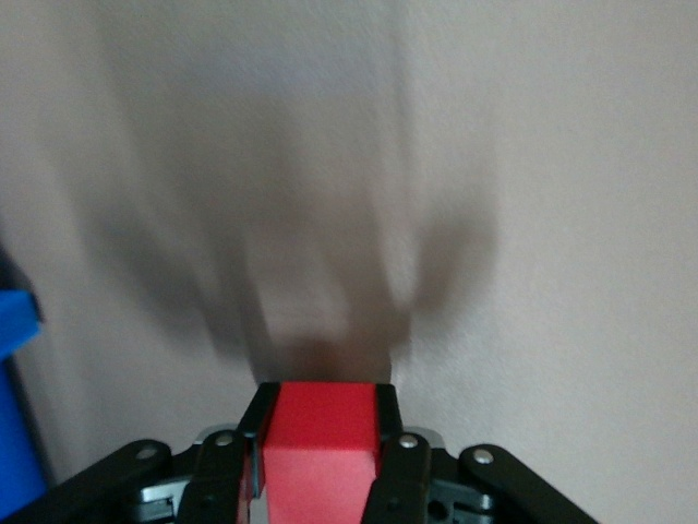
Q: distance from camera to the spot at (x=113, y=162) (centimetres)? Format: JSON
A: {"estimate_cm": 13.7}
Q: What is the distance between the camera and the red cube at (x=320, y=448) (centimetres)? Format: JSON
A: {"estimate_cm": 12.4}
Q: Estimate the distance from the camera to the spot at (x=614, y=236). Give it in centimetres. Format: JSON
A: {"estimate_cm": 13.5}
Q: Tell me how far into the scene the spot at (x=385, y=168) sits, measured from the camera. Give it in centimetres. Format: JSON
A: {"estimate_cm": 13.2}
Q: How far is the spot at (x=572, y=42) from me, looking through this camera (centimetres)? Format: JSON
A: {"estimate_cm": 11.7}
Q: Depth estimate for the spot at (x=423, y=150), please. Give it in centimetres. Format: JSON
A: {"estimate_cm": 13.0}
Q: I'd like the distance from the camera to the spot at (x=589, y=80). Give it in centimetres. Format: JSON
A: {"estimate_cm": 12.0}
Q: Checking: how far is the spot at (x=50, y=284) from my camera right now (centimetres)? Format: JSON
A: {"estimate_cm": 15.5}
